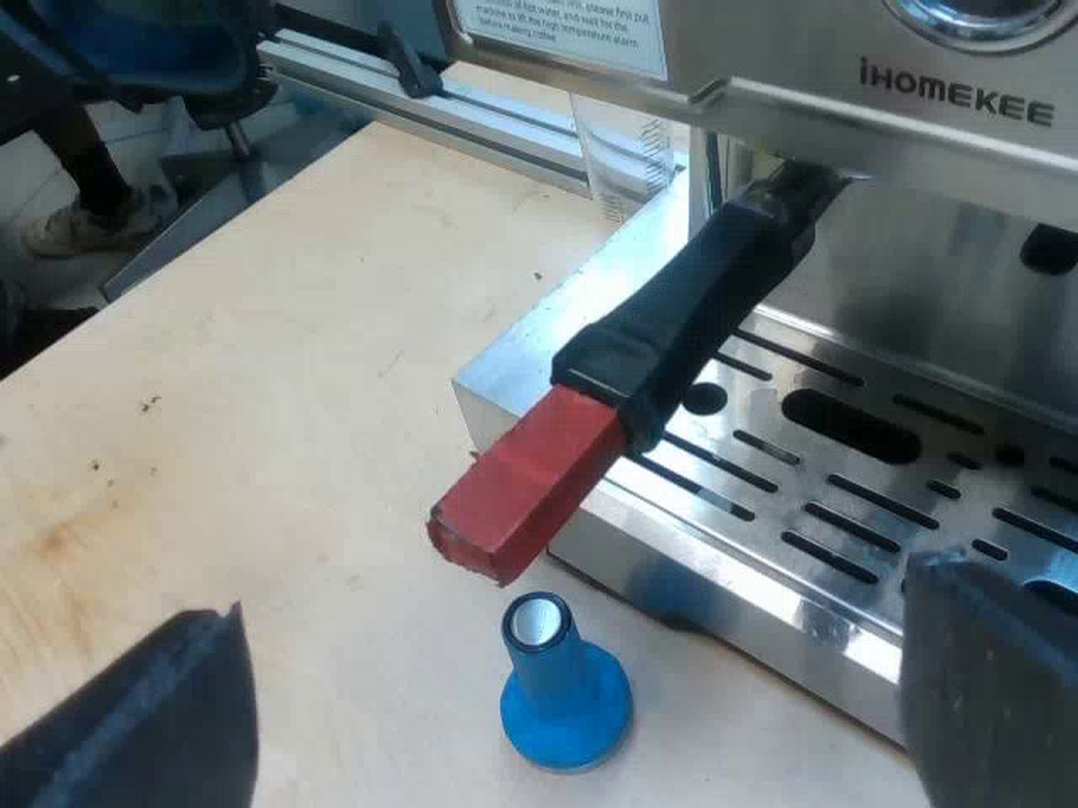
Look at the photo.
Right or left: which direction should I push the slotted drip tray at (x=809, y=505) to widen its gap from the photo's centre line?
Right.
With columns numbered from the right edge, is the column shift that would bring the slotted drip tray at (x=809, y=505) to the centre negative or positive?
Positive.
